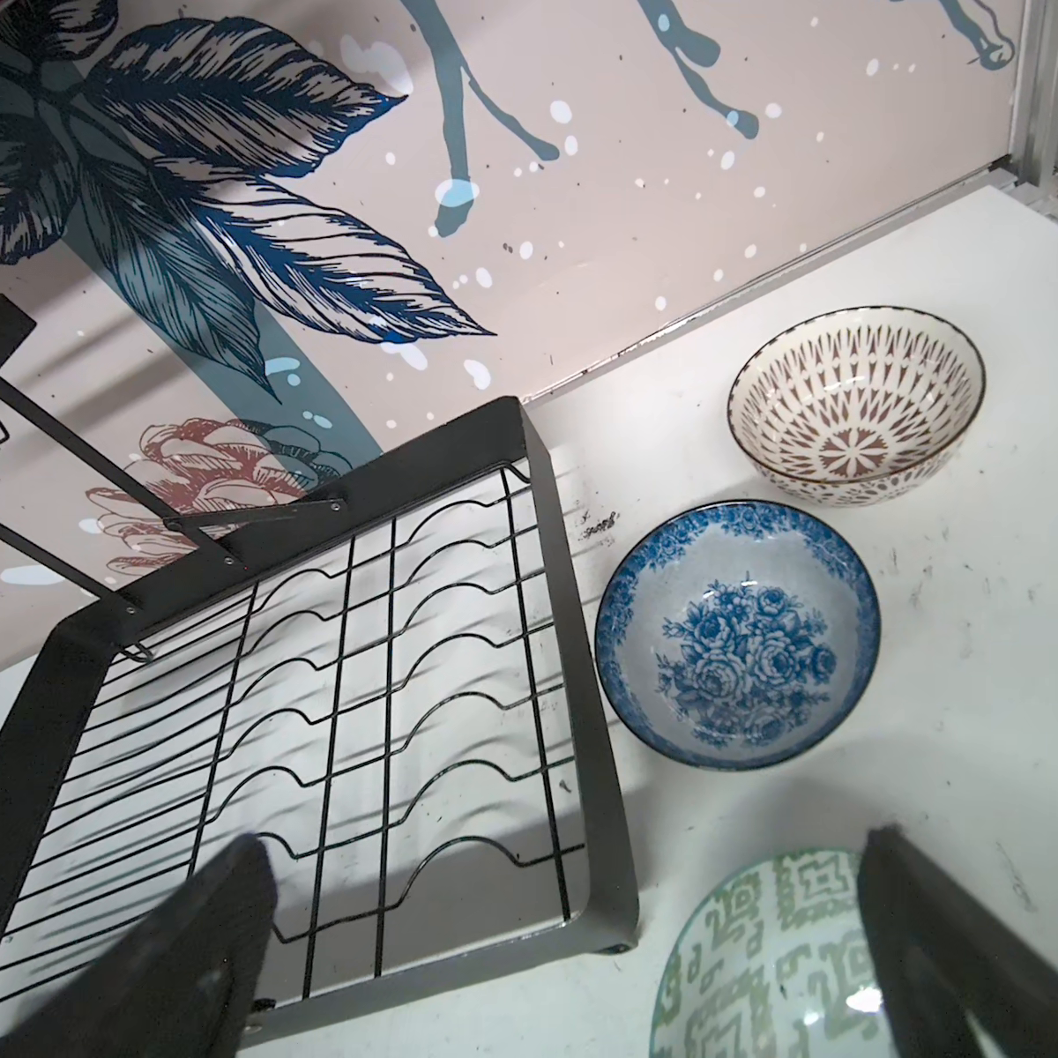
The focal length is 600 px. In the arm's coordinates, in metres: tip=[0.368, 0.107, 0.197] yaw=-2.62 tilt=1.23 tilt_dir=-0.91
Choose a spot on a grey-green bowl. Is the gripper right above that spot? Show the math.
Grey-green bowl: at (756, 954)
Spot straight below the gripper: (736, 984)
Gap right in the image ≈ 0.008 m
Gap up in the image ≈ 0.008 m
Image right, in the arm's axes = (cos(yaw), sin(yaw)) = (cos(-2.62), sin(-2.62)) = (-0.867, -0.498)
Image up, in the arm's axes = (-sin(yaw), cos(yaw)) = (0.498, -0.867)
Move = gap right * image right + gap up * image up = 0.008 * (-0.867, -0.498) + 0.008 * (0.498, -0.867) = (-0.003, -0.011) m
New position = tip + move = (0.368, 0.107) + (-0.003, -0.011) = (0.365, 0.096) m
Distance to move = sqrt((-0.003)^2 + (-0.011)^2) = 0.011 m
Lined up (within 0.02 m)? 0.011 < 0.02, so yes
